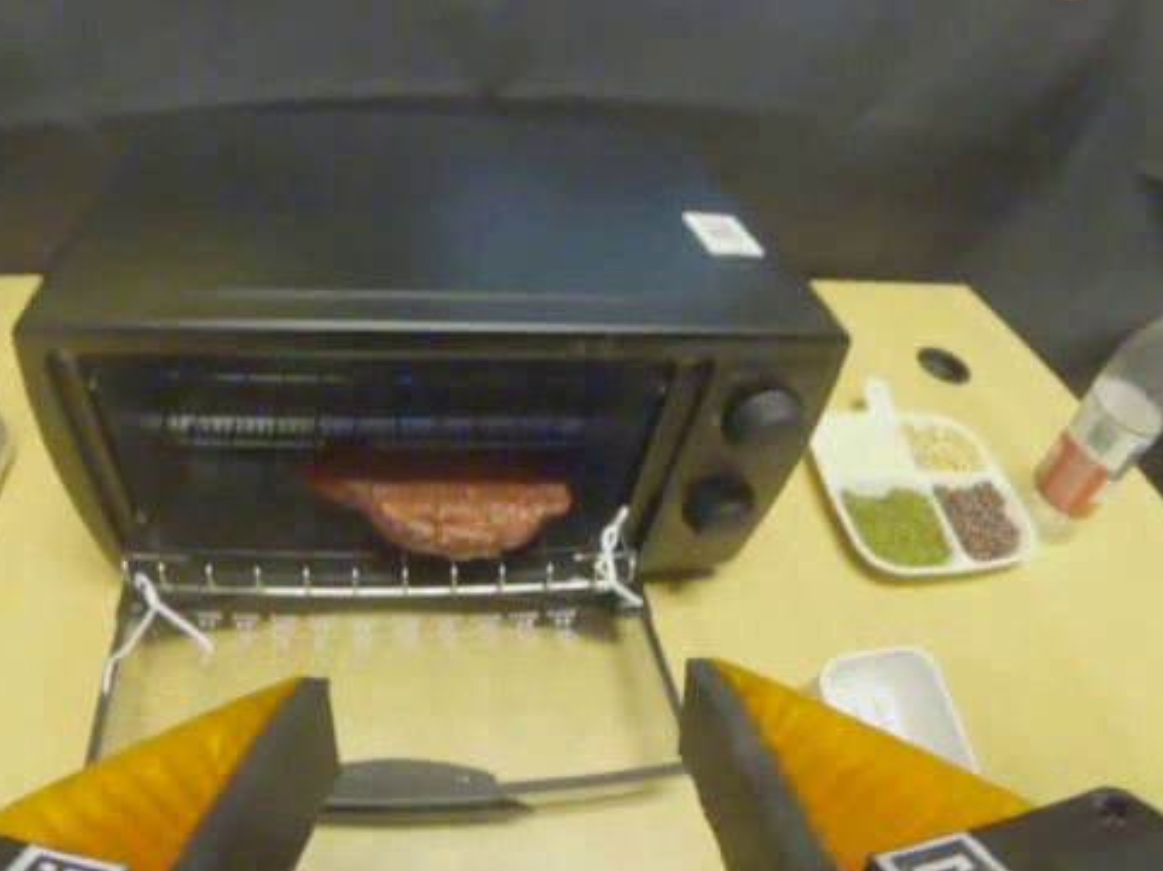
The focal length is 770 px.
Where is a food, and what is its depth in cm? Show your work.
Pixel: (450, 506)
Opposite edges: (323, 497), (559, 516)
Span in pixels = √((559 − 323)² + (516 − 497)²) = 237 px
Real span ≈ 10.9 cm
Distance = focal length × real span / span in pixels = 770 × 10.9 / 237 = 35.4 cm
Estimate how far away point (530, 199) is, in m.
0.384
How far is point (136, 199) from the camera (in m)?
0.359
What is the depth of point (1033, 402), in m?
0.569
